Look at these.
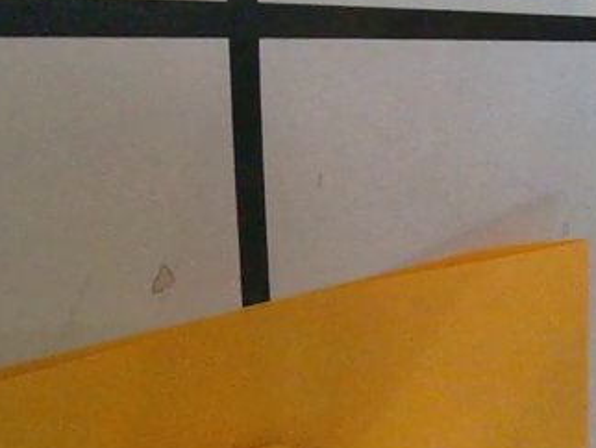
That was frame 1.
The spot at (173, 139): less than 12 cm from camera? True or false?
true
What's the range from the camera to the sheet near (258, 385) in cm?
9 cm
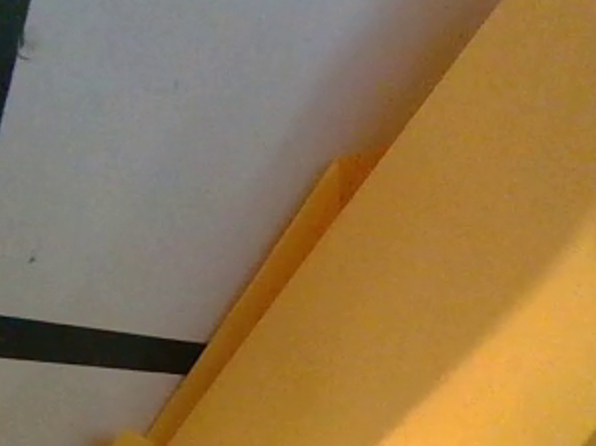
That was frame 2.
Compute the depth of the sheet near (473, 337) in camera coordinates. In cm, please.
12 cm
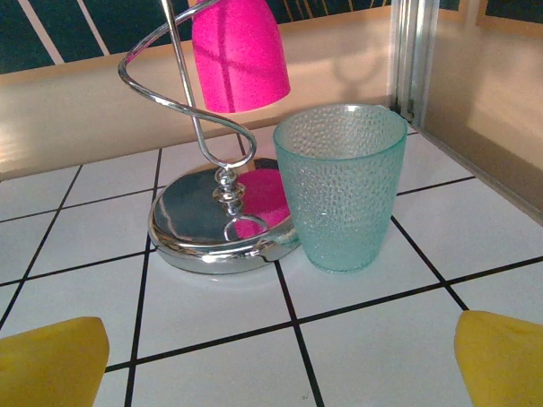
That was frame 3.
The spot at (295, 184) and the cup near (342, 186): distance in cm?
3 cm
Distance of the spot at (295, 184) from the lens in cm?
21 cm
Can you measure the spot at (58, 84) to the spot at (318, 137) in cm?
35 cm
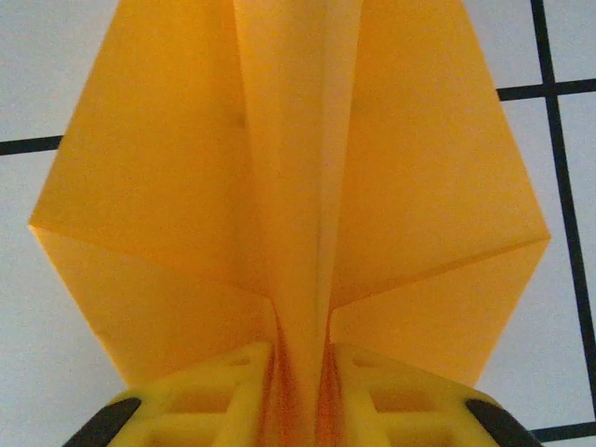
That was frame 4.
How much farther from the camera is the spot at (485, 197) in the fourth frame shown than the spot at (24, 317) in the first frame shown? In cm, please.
4 cm
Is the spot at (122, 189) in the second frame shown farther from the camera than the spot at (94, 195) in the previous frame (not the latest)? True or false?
false
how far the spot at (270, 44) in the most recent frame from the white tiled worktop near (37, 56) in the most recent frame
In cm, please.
7 cm
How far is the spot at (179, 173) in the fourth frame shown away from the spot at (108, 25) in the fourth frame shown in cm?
5 cm
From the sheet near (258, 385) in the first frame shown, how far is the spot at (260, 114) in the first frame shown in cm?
3 cm
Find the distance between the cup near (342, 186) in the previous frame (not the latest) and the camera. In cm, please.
20 cm
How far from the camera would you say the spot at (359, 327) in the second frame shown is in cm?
11 cm
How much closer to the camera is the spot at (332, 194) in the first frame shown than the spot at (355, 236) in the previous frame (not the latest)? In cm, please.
13 cm
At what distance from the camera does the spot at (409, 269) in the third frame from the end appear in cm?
11 cm
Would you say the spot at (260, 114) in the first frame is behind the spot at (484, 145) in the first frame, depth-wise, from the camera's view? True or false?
false
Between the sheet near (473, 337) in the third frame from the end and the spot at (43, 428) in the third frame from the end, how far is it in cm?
7 cm
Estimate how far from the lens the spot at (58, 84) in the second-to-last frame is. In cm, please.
42 cm
